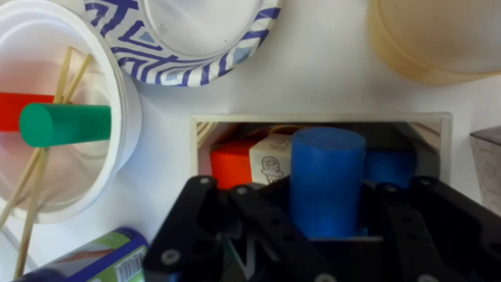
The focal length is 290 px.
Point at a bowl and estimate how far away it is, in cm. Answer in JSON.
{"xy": [40, 28], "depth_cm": 21.1}
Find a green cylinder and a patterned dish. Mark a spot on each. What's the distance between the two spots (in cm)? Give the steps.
Green cylinder: at (56, 124), depth ≈ 18.8 cm
Patterned dish: at (157, 65), depth ≈ 20.6 cm
Difference across the image ≈ 7.4 cm
Depth difference = 20.6 − 18.8 = 1.8 cm
Total distance = √(difference across the image² + depth difference²) = √(7.4² + 1.8²) = 7.6 cm
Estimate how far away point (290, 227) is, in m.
0.095
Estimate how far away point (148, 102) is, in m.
0.241
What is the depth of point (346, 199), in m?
0.120
